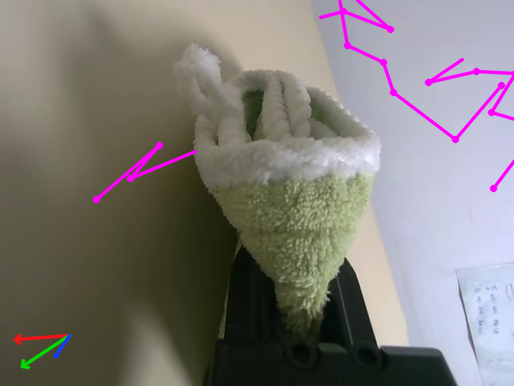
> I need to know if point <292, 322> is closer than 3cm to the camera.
no
